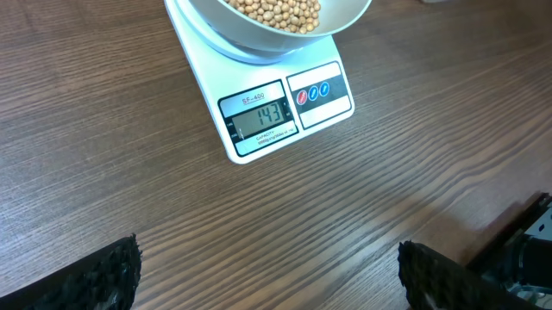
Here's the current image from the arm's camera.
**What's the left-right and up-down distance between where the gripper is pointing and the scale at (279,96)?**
I'd say 3 mm to the right and 6 mm up.

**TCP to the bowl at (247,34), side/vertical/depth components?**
Move 19 mm to the left, 63 mm up and 141 mm forward.

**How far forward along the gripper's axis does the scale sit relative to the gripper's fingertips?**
195 mm along the approach axis.

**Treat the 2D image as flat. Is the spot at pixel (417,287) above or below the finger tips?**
In the 2D image, the spot at pixel (417,287) is below the finger tips.

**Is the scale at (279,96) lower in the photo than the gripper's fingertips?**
No.

